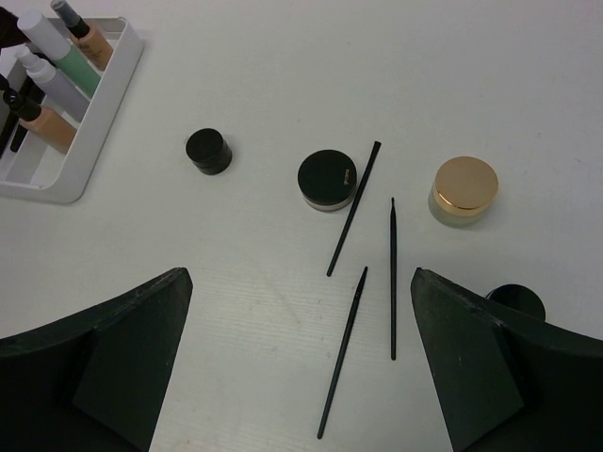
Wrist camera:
> For someone being photographed and looking back at this camera, is the white three-compartment plastic tray seen at (36, 173) on their right or left?
right
> If the small jar seen at (465, 184) were pushed sideways toward the image's nearest edge, would it go left or right?
right
